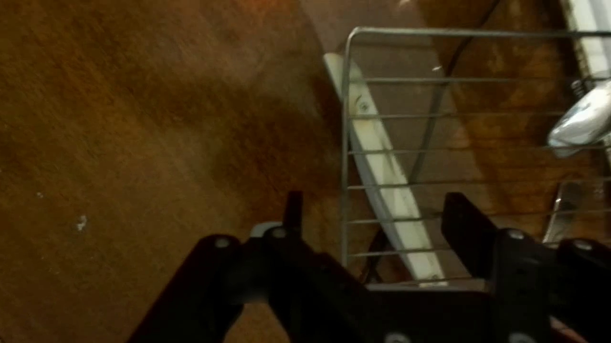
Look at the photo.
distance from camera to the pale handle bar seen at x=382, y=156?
21.5 centimetres
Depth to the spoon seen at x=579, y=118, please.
23.6 centimetres
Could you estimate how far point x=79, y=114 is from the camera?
22.8 centimetres
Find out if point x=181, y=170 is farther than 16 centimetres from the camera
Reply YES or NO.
YES
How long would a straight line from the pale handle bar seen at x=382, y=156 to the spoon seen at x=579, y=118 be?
14.1 centimetres
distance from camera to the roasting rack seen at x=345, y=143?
22.0 centimetres
